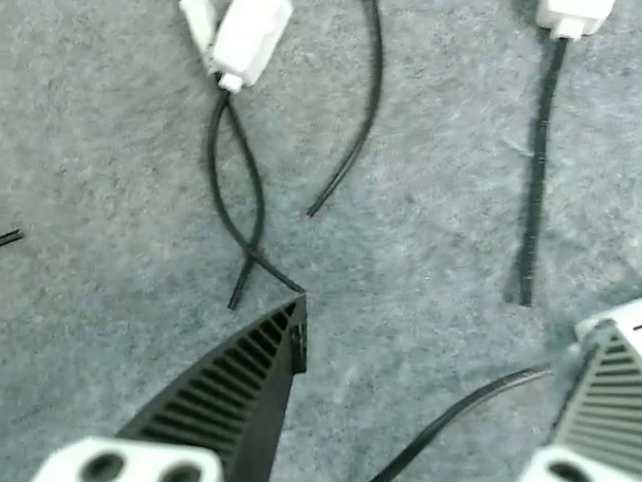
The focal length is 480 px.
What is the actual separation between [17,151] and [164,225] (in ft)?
0.33

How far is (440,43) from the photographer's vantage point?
23.8cm

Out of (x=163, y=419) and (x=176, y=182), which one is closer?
(x=163, y=419)

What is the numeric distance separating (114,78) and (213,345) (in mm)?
157

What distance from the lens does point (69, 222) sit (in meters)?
0.26

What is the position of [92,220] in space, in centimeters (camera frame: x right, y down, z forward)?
(-12.1, -1.1, 25.6)

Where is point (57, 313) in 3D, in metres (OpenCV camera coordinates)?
(-0.137, 0.038, 0.251)

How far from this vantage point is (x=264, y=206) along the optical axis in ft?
0.79

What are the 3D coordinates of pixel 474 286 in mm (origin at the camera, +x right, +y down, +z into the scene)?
(70, 21, 217)

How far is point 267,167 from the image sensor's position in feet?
0.80

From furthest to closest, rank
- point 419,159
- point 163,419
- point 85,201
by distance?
point 85,201
point 419,159
point 163,419

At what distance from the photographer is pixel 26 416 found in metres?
0.25

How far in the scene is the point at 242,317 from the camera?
233 millimetres

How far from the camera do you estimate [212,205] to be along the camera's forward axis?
245mm

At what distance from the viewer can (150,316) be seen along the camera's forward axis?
0.792 feet

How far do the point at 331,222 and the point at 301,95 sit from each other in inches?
2.71

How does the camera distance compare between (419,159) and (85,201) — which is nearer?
(419,159)

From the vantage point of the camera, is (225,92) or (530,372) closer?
(530,372)

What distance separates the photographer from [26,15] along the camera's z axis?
0.929 feet

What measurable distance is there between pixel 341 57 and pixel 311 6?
0.03m

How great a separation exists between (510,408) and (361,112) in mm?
154

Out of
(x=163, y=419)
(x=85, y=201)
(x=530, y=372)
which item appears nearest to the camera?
(x=163, y=419)

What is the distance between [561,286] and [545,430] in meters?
0.06
